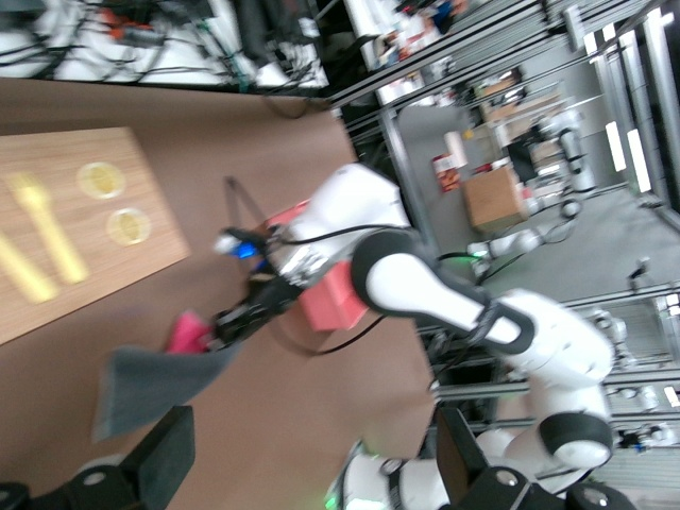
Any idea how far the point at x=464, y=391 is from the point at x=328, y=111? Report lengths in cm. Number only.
121.0
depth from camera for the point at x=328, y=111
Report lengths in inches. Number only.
56.2
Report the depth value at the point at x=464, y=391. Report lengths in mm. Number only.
1670
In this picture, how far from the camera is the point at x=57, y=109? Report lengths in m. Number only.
0.616
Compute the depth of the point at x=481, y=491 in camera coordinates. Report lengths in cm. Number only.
9.9
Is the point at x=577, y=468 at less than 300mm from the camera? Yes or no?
No
